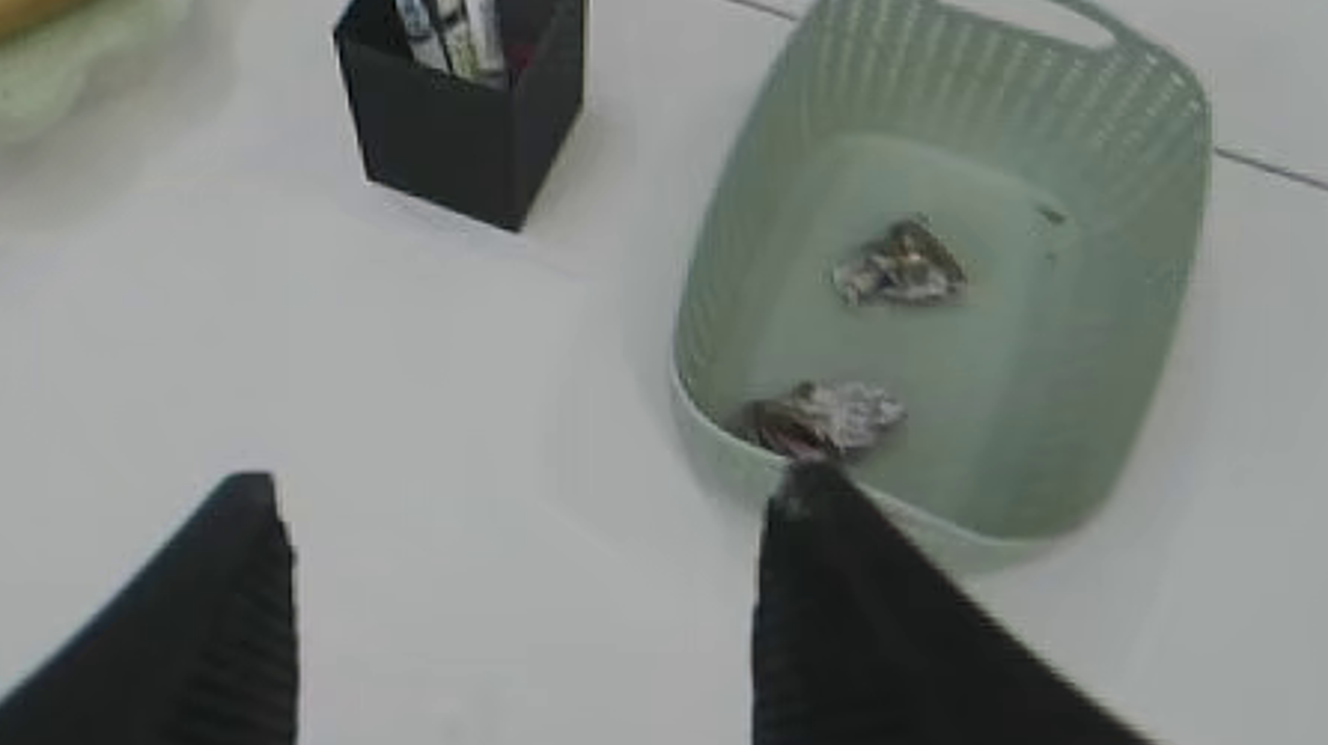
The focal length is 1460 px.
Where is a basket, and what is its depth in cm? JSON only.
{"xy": [1052, 156], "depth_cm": 59.0}
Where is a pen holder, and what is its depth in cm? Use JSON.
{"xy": [471, 147], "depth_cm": 55.3}
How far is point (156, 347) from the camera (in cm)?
58.4
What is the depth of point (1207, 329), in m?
0.574
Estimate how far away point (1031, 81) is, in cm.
57.1
